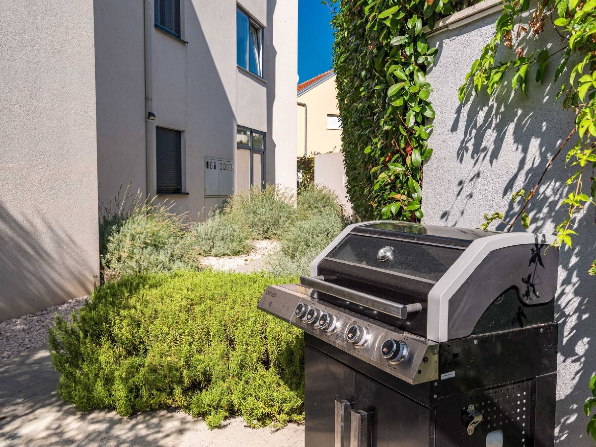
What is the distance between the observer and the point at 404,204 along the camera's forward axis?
10.3 ft

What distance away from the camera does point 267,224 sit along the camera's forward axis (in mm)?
9808

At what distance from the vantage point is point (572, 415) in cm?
213

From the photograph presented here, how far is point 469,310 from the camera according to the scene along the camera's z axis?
1619mm

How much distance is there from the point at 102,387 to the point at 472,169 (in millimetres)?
2890

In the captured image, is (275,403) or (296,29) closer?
(275,403)

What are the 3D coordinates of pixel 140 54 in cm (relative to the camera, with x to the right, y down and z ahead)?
(-276, -296, 810)

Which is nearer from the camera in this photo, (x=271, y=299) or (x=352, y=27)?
(x=271, y=299)

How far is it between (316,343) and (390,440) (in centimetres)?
58

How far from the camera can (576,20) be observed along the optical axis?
5.65ft

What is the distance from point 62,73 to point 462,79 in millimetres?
4536

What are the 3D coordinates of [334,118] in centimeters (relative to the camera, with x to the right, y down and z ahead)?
(192, -556, 2443)

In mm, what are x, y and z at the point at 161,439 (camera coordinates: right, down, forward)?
(-891, 1412, 3020)

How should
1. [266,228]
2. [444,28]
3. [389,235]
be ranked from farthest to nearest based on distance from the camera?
1. [266,228]
2. [444,28]
3. [389,235]

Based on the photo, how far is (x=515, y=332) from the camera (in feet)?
5.76

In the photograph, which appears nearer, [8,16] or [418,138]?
[418,138]

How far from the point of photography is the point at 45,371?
3985 millimetres

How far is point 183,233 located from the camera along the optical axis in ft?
24.0

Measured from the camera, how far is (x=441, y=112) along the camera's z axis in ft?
9.33

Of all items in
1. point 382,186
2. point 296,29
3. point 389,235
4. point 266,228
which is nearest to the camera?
point 389,235

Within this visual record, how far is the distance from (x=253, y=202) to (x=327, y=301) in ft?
27.2

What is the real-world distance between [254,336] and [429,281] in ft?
5.87

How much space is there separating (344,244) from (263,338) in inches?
48.7
